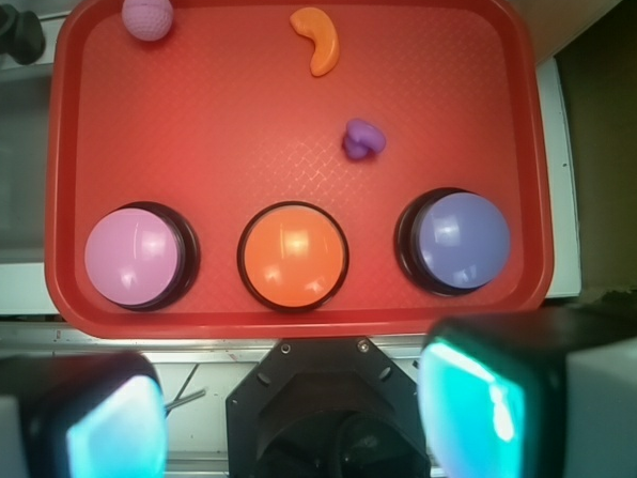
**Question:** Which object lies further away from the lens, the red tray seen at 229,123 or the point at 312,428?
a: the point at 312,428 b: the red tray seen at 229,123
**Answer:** b

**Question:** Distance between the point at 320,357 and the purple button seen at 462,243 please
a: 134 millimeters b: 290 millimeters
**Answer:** a

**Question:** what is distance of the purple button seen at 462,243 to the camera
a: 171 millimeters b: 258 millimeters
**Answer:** b

